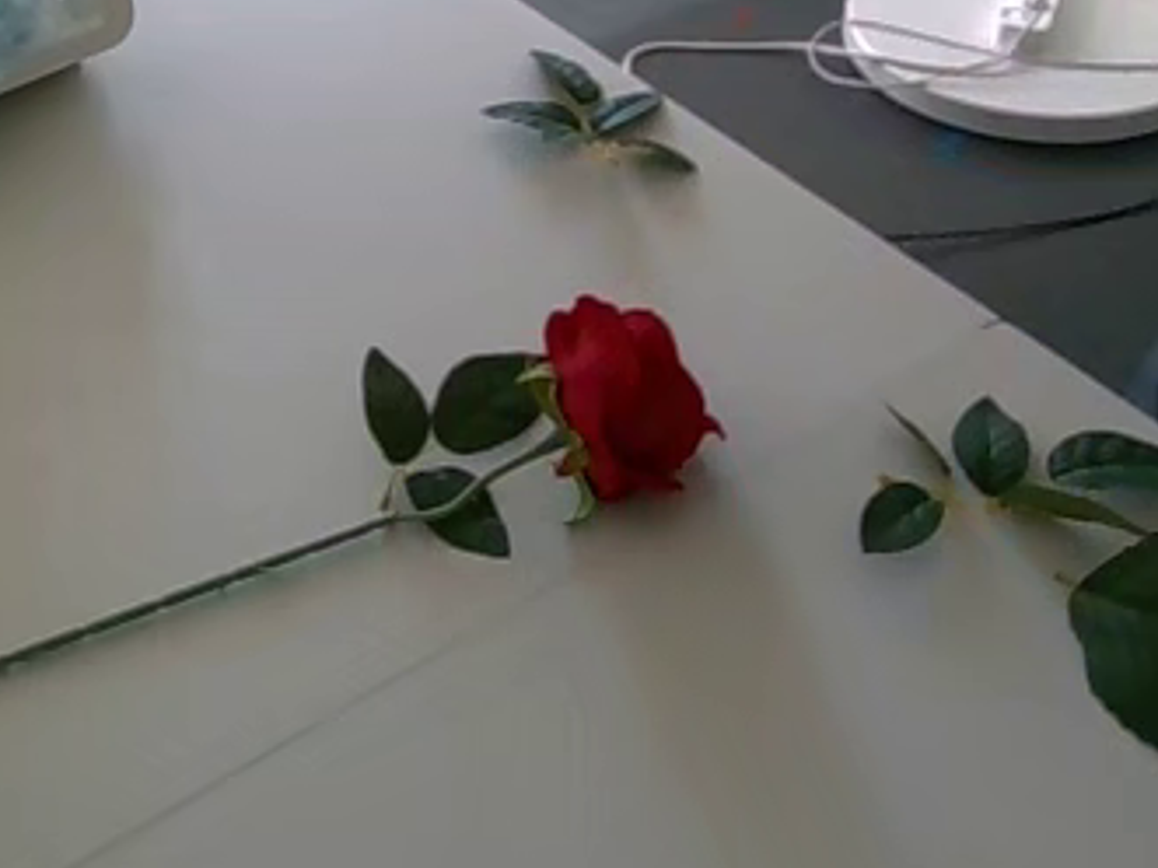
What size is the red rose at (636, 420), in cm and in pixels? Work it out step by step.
Physical size: about 9.0 cm
Edges: (577, 301), (671, 489)
Apparent size = sqrt((671 - 577)^2 + (489 - 301)^2) = 210 px
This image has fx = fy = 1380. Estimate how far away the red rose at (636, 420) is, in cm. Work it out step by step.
Depth = focal length * physical size / apparent size = 1380 * 9.0 / 210 = 59.1 cm
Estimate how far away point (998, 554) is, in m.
0.560
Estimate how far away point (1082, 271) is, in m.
1.760
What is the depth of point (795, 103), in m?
2.089
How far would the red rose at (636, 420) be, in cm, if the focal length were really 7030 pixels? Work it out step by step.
Depth = focal length * physical size / apparent size = 7030 * 9.0 / 210 = 301.3 cm
